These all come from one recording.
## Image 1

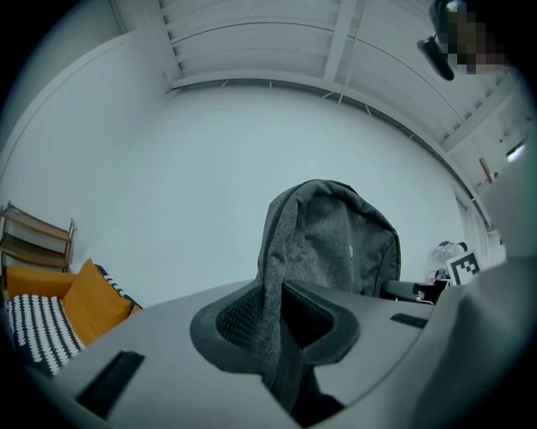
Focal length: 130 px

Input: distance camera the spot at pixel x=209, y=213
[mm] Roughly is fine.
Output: 589
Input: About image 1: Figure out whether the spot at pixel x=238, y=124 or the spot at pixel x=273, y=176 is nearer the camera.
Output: spot at pixel x=273, y=176
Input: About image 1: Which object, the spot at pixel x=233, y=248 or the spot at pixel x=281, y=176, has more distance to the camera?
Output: spot at pixel x=281, y=176
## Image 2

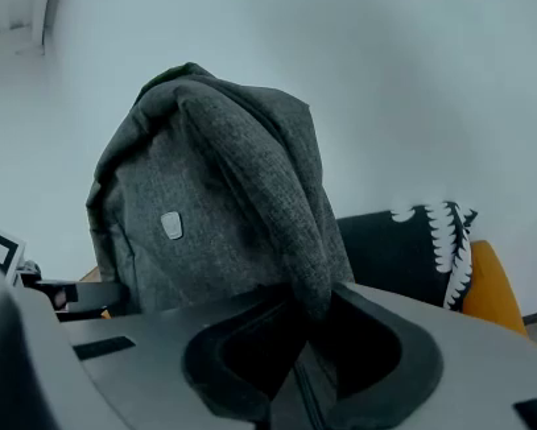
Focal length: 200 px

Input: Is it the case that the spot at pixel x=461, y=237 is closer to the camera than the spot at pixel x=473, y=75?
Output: nope
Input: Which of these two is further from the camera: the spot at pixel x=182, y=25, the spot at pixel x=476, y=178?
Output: spot at pixel x=182, y=25
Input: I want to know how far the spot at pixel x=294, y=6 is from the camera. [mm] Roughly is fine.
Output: 245
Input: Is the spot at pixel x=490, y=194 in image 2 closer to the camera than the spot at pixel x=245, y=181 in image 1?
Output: yep
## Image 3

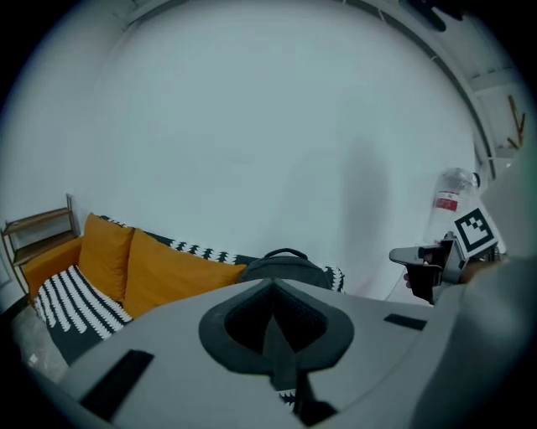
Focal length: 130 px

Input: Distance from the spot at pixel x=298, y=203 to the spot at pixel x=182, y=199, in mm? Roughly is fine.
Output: 488
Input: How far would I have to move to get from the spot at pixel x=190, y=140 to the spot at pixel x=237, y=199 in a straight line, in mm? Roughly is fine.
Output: 327
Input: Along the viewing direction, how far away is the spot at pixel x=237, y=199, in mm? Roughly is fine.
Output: 478
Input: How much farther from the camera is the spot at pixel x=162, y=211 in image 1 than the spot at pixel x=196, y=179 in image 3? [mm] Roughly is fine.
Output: 126
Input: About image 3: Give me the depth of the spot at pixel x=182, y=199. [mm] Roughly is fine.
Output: 477
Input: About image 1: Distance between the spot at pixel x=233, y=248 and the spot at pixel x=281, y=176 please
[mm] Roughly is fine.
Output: 447
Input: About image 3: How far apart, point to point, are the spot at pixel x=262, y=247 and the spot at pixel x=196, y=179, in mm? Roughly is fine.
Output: 392
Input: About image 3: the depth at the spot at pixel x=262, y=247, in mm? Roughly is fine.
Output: 521
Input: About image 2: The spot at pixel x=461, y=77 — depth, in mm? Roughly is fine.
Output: 172
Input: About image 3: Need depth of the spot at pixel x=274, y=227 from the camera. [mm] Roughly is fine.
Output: 502
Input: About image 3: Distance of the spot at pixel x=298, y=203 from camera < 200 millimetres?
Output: nope
